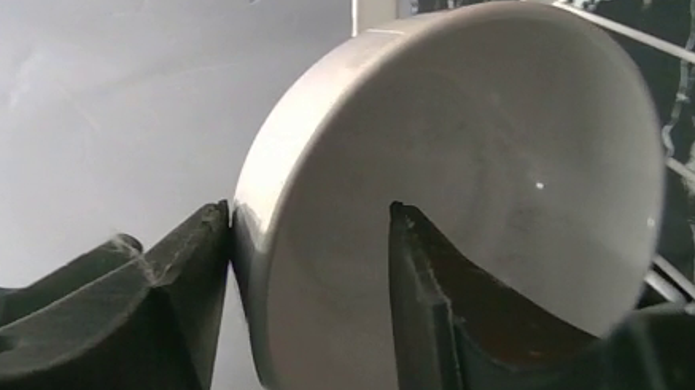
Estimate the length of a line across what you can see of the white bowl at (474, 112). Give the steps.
True size: about 10.4 cm
Edges: (253, 352), (635, 66)
Apparent size = sqrt((635 - 253)^2 + (352 - 66)^2) = 477 px
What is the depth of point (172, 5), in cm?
56.0
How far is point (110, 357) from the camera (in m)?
0.073
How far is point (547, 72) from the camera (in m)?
0.164
